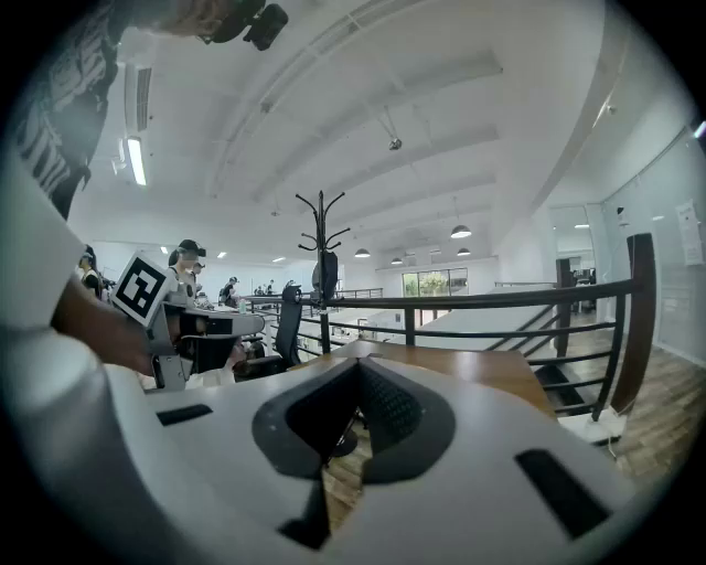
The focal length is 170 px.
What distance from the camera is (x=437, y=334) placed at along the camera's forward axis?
3.221 ft

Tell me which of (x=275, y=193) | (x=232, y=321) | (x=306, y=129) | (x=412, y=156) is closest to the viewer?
(x=232, y=321)

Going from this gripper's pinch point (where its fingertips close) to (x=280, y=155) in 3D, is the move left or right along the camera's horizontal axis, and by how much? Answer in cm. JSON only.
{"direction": "left", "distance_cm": 147.1}

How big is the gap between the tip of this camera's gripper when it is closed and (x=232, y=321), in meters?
0.17

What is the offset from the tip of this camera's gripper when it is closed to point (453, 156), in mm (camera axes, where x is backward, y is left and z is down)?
(-2632, -2087, -2611)

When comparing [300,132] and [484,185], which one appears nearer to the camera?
[300,132]

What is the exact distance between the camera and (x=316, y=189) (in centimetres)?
403.0

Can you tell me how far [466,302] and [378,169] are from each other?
3.65 meters

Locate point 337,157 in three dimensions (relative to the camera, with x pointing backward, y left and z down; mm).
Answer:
(-2985, 371, -2478)

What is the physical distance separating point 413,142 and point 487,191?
8.576 feet

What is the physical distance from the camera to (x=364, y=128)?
2.30m

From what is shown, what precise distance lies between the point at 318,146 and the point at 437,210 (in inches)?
157.38

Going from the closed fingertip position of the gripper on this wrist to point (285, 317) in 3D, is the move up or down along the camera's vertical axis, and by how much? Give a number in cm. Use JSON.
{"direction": "down", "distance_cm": 32.9}

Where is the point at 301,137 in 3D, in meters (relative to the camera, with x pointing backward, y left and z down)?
(-2.386, 0.954, -2.511)

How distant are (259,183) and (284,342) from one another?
3.91 m

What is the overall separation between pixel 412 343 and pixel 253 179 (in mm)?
4483

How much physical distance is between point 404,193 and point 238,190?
4.43 meters

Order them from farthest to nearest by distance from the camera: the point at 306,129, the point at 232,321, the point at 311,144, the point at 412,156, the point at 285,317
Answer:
the point at 412,156, the point at 311,144, the point at 306,129, the point at 285,317, the point at 232,321

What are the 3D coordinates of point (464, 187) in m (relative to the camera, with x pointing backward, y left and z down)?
(-3.612, -2.901, -2.392)

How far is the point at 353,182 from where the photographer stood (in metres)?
3.86

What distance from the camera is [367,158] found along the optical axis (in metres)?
3.06

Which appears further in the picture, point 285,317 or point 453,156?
point 453,156

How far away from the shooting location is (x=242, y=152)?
7.790 ft

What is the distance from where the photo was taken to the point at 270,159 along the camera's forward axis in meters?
2.78

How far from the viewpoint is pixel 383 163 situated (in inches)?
127.05

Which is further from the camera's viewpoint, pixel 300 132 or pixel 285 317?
pixel 300 132

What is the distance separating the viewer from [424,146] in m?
2.65
